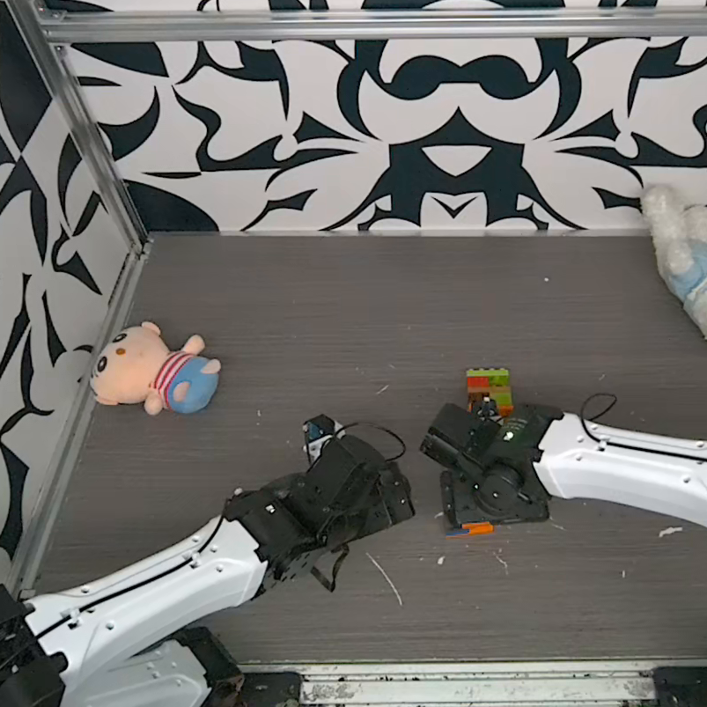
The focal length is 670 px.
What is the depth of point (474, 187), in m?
1.19
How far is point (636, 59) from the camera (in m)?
1.01
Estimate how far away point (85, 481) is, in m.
0.95
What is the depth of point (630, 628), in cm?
81.1
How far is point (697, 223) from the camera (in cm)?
117.6
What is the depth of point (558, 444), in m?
0.59
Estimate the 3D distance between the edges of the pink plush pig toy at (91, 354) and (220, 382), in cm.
18.5
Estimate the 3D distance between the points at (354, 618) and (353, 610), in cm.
1.1
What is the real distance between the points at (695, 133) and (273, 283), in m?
0.78
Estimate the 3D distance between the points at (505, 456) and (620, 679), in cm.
37.4
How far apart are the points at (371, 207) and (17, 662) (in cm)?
89.6
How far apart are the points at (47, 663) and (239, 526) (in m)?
0.18
